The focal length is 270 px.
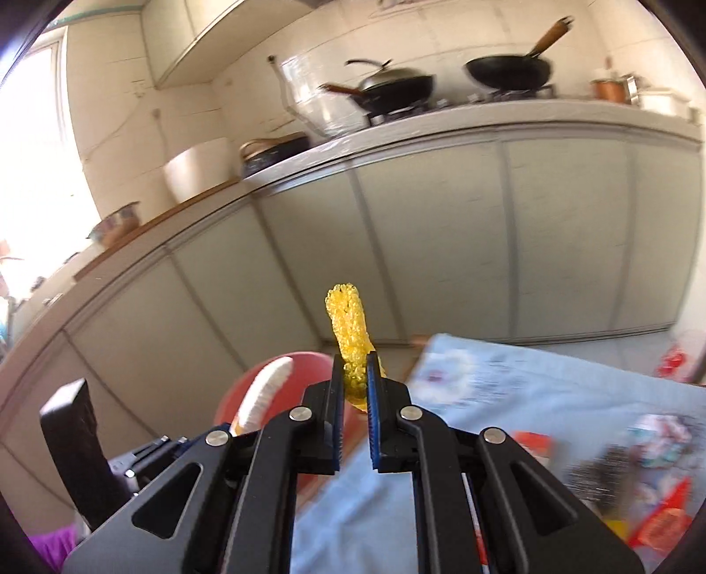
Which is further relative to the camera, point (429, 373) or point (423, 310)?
point (423, 310)

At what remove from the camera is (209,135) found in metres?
1.223

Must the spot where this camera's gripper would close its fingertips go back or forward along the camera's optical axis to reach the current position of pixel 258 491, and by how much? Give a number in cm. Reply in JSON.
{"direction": "back", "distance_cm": 8.3}

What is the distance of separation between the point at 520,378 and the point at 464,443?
248mm

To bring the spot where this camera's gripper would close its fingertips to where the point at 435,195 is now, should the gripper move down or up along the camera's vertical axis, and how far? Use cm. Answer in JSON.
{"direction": "up", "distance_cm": 28.0}

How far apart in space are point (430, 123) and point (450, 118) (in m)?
0.050

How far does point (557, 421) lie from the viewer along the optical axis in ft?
0.648

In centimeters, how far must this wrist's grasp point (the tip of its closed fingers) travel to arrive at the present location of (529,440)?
19.8

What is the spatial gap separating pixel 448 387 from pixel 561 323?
663 millimetres

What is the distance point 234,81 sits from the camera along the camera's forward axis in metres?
1.120

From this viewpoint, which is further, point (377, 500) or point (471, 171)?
point (471, 171)

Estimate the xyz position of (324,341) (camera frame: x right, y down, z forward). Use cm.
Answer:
(-12.4, 21.9, 116.4)

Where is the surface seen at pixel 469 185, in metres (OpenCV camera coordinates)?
(0.285, -0.260, 0.588)

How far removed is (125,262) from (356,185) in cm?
63.4

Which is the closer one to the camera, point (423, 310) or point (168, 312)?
point (168, 312)

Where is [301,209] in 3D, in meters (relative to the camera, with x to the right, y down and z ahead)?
(-0.165, -0.256, 0.820)

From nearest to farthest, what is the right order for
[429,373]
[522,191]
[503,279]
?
[429,373] → [522,191] → [503,279]

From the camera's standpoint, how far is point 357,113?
42.42 inches

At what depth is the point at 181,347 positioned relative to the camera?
0.611 m

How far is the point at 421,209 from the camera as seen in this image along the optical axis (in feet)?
2.222

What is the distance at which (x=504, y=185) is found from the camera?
0.550 metres

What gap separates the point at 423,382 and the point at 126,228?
925mm

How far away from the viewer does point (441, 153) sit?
22.43 inches

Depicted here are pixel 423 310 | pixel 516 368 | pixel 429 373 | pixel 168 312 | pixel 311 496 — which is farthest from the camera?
pixel 423 310

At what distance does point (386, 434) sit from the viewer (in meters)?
0.073

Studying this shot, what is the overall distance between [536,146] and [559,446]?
60.4 centimetres

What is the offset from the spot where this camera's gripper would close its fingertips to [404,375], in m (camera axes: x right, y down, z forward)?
(0.065, 0.072, 0.208)
